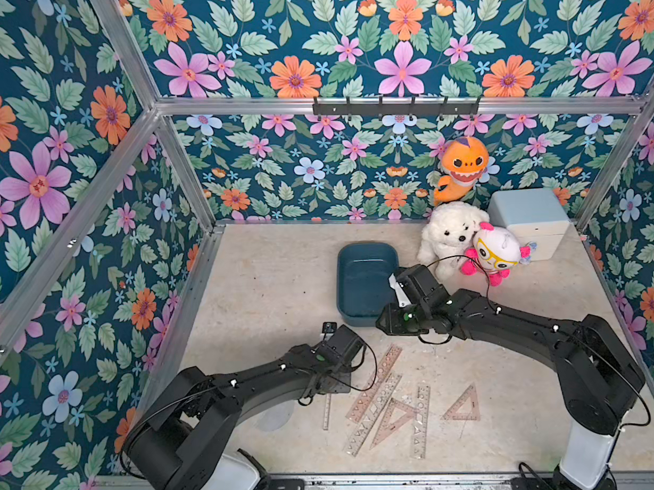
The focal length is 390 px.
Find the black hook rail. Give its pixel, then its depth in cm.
(348, 109), 93.5 cm
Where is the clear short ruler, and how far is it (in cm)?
(422, 405), 87.3 cm
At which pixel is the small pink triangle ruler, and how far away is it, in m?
(466, 407), 0.873 m
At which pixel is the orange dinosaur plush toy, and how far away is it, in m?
(465, 159), 0.983 m
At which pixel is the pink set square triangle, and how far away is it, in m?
(398, 414), 0.861 m
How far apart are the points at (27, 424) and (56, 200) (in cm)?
38.2
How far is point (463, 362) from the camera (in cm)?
93.4
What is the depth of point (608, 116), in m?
1.00
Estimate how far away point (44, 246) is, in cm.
65.8
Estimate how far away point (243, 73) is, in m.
0.90
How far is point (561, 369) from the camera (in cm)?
49.4
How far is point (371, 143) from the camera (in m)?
1.06
